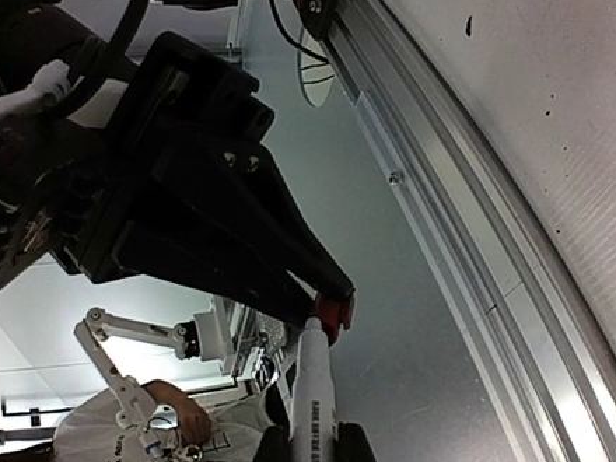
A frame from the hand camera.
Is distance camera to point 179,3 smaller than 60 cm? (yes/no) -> Yes
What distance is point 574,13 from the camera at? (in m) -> Approx. 0.195 m
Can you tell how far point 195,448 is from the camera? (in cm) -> Approx. 94.4 cm
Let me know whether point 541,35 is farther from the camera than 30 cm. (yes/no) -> No
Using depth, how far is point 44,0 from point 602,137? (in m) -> Approx. 0.294 m
